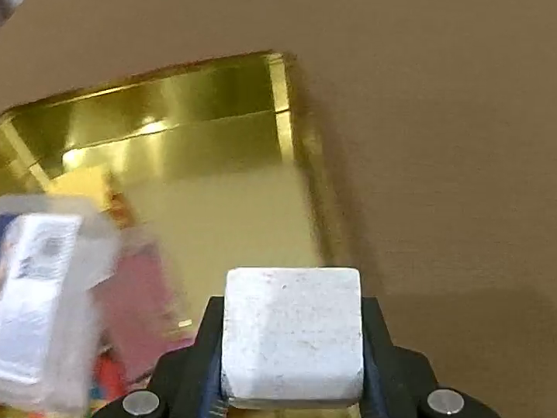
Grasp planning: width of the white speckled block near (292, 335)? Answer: I'd estimate 30 mm.
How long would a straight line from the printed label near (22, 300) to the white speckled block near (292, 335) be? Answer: Close to 128 mm.
